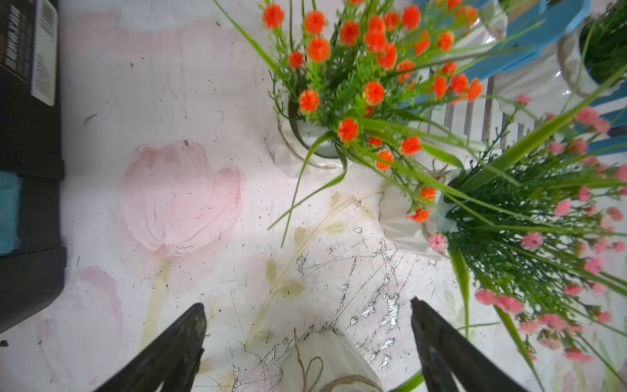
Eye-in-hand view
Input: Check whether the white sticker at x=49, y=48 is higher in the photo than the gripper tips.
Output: yes
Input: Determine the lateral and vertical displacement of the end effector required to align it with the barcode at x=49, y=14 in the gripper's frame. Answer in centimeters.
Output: left: 21.8, up: 12.9
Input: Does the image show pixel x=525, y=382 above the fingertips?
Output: no
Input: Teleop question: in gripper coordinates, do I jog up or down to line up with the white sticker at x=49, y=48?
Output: up
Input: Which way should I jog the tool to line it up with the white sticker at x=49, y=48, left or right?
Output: left
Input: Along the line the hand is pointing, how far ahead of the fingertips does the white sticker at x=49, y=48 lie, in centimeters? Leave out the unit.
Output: 14.9
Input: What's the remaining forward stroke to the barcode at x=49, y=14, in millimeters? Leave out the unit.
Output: 164
